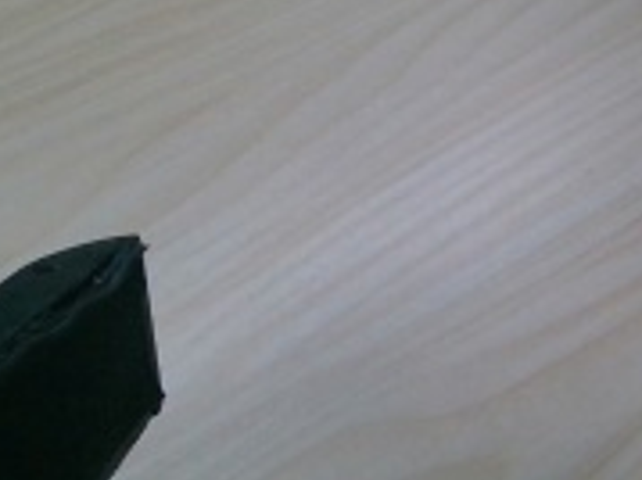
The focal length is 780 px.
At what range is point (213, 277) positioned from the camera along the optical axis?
0.216 m

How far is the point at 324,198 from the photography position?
22.5 centimetres

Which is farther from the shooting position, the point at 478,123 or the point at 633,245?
the point at 478,123

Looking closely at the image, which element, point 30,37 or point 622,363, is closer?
point 622,363

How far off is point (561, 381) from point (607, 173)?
6.7 cm

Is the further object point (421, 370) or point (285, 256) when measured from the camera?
point (285, 256)

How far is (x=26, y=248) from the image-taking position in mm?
227

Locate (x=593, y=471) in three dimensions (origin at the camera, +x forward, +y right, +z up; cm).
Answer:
(17.9, 6.5, -5.6)

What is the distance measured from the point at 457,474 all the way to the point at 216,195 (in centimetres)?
10.3

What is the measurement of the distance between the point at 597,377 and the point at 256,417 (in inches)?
3.36

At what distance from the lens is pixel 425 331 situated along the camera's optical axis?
0.201 metres

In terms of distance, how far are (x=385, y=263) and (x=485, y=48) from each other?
0.279 ft

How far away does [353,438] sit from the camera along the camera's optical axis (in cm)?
19.0

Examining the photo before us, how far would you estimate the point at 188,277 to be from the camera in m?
0.217

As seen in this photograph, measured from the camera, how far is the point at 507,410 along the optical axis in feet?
0.619

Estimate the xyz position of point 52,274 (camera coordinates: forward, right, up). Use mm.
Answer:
(84, -26, -3)

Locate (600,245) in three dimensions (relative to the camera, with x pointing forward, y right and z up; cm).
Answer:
(20.8, 7.8, -0.2)

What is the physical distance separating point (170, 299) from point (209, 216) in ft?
0.086

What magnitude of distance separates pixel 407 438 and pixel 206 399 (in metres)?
0.050

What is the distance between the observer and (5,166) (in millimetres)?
242

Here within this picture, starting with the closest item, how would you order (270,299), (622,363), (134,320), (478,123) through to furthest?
(134,320) → (622,363) → (270,299) → (478,123)

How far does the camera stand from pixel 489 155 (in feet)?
0.742

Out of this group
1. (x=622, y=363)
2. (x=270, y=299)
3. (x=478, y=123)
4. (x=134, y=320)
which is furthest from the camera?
(x=478, y=123)
